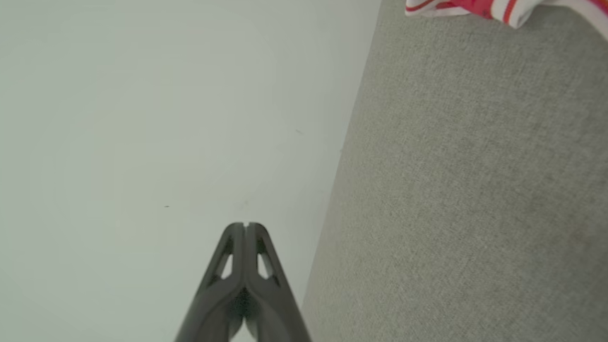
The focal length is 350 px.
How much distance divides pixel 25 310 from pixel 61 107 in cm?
53.4

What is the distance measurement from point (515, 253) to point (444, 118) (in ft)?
0.31

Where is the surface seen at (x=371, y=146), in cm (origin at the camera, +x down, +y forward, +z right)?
(-2.1, 33.0, 5.9)

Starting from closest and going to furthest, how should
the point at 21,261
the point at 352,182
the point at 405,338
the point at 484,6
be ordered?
the point at 484,6
the point at 405,338
the point at 352,182
the point at 21,261

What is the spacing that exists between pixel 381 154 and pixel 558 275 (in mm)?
175

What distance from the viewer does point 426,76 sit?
0.827 ft

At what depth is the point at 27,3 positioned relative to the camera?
20.03 inches

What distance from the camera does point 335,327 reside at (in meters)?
0.34

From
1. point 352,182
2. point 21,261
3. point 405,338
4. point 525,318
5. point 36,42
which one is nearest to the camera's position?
point 525,318

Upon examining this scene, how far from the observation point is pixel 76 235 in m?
0.66

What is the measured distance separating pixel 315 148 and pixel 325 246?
292mm

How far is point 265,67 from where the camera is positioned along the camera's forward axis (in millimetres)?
617

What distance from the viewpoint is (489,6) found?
176 millimetres

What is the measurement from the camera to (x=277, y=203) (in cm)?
71.7

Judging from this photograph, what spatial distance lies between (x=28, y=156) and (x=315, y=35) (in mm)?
576

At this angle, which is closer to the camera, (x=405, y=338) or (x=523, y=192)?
(x=523, y=192)

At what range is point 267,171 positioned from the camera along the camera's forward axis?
2.254ft

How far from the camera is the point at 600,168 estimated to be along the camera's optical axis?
0.13 metres

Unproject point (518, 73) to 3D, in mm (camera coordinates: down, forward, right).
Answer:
(-44, 176, 96)

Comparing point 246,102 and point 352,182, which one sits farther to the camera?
point 246,102

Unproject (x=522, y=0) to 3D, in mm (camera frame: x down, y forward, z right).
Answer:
(-69, 160, 88)

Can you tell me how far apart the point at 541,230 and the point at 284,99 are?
0.53m

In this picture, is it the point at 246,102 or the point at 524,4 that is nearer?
the point at 524,4
